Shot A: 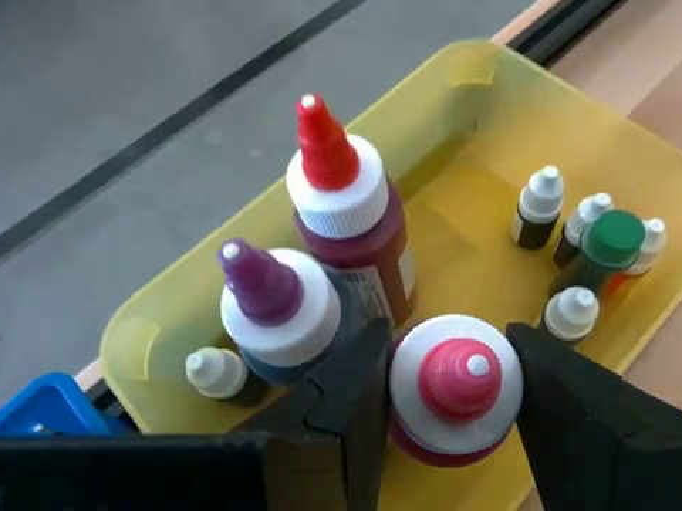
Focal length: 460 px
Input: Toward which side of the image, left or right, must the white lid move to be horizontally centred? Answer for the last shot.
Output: right
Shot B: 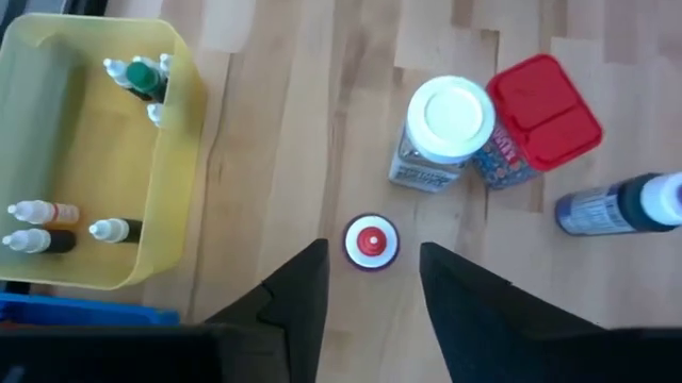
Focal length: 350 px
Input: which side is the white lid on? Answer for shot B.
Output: right
